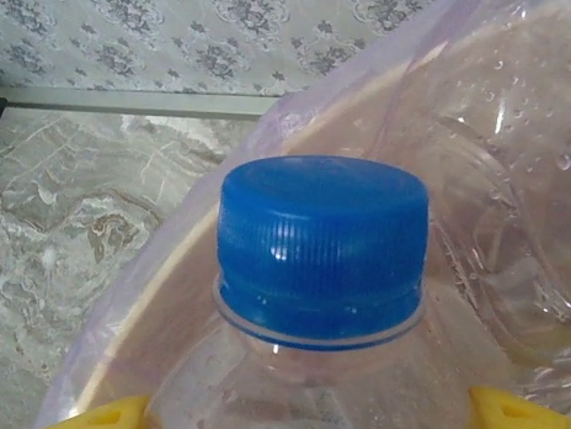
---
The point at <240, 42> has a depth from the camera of 43.9 cm.
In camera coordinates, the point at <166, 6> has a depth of 41.7 cm.
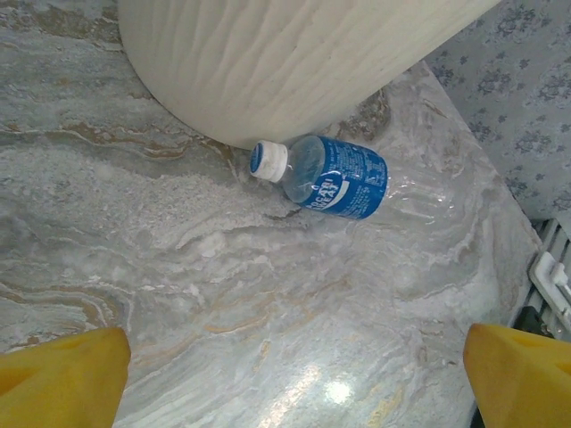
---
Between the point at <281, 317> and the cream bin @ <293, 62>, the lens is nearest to the cream bin @ <293, 62>.
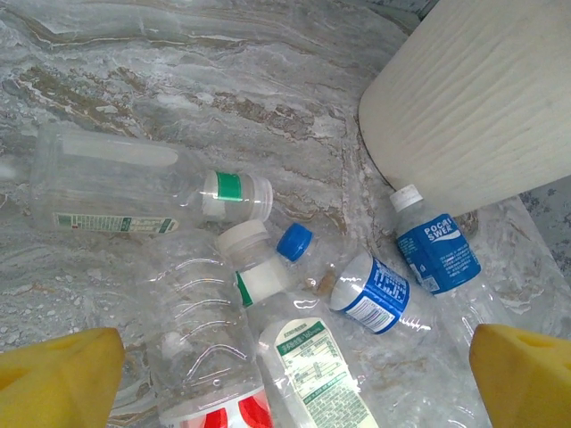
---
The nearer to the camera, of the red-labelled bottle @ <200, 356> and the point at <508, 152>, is the red-labelled bottle @ <200, 356>.
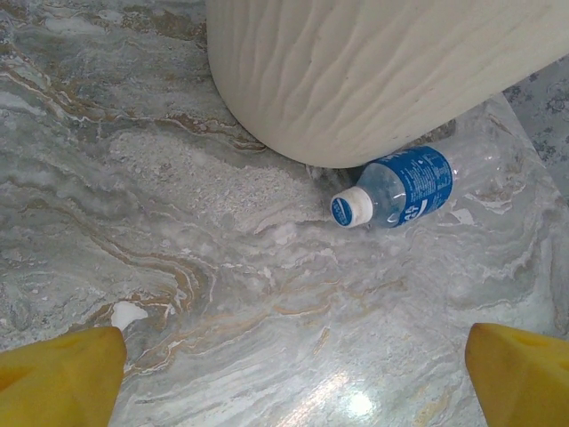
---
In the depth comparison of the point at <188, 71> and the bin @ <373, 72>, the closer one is the bin @ <373, 72>.
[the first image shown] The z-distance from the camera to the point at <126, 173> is 49.4 cm.
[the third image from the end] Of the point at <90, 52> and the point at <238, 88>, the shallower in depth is the point at <238, 88>.
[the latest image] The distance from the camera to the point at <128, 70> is 27.3 cm.
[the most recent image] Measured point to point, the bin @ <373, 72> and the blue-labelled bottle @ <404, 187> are 12.9 cm apart.
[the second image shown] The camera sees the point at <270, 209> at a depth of 30.8 cm.
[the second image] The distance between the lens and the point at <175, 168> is 27.5 cm.
